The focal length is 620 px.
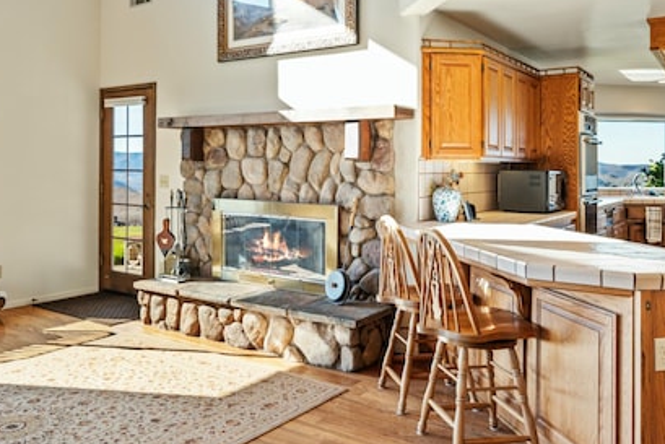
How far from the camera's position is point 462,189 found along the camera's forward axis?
5.15m

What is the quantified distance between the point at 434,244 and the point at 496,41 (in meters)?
3.40

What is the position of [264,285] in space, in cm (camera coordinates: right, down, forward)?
(-57, 52, 514)

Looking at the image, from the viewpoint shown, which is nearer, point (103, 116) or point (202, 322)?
point (202, 322)

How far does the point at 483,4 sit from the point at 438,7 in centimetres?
31

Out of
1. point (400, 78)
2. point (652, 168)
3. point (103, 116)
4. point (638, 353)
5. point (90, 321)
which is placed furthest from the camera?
point (652, 168)

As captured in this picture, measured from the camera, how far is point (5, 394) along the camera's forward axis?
355 centimetres

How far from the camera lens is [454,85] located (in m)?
4.55

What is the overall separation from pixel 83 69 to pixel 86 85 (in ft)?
0.55

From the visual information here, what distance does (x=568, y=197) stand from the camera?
228 inches

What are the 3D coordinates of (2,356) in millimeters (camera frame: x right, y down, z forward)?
(-2309, 943, 4271)

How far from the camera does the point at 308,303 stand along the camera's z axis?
14.8 ft

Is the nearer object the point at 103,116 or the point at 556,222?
the point at 556,222

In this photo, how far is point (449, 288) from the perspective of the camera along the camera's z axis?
2.87 meters

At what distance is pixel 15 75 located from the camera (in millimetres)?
5584

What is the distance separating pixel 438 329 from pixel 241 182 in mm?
2911

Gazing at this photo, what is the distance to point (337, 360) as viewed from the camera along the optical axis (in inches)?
166

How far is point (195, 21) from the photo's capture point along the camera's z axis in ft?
18.3

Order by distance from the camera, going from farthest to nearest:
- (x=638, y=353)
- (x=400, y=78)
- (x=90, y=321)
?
(x=90, y=321), (x=400, y=78), (x=638, y=353)

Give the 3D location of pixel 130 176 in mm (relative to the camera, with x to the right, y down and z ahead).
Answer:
(-2066, -466, 6229)

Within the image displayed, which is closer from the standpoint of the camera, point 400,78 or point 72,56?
point 400,78

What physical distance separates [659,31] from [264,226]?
134 inches

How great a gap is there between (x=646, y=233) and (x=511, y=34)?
12.4 ft
